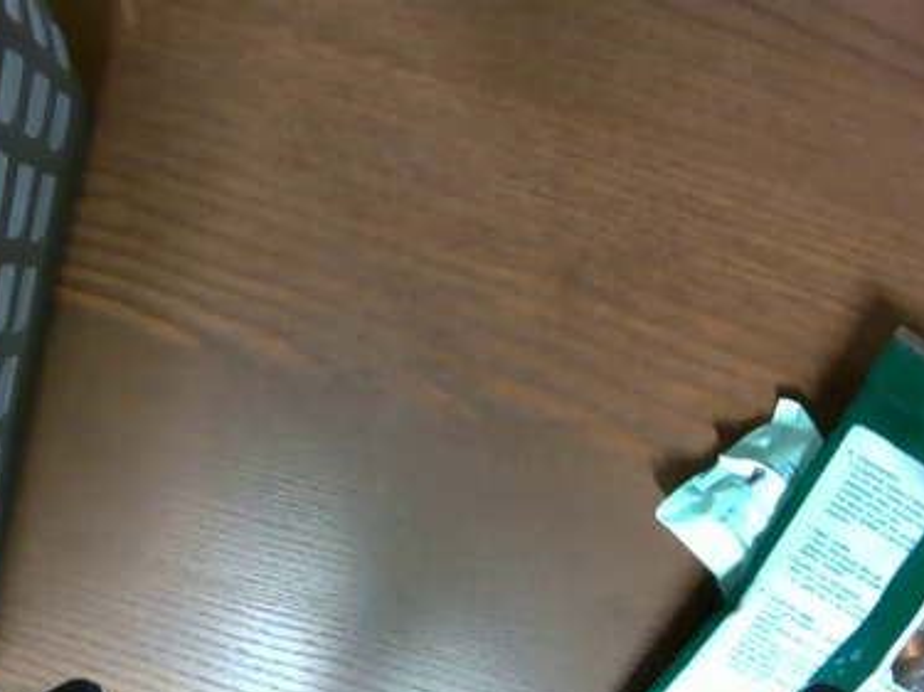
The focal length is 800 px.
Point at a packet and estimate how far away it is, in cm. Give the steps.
Location: (718, 513)
Edge pixels: (691, 550), (819, 435)
Apparent size = √((819 - 691)² + (550 - 435)²) = 172 px
Actual size ≈ 7.7 cm
Depth = focal length × actual size / apparent size = 800 × 7.7 / 172 = 35.8 cm
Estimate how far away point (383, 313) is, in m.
0.367
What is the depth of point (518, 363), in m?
0.371
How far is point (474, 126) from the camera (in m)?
0.355
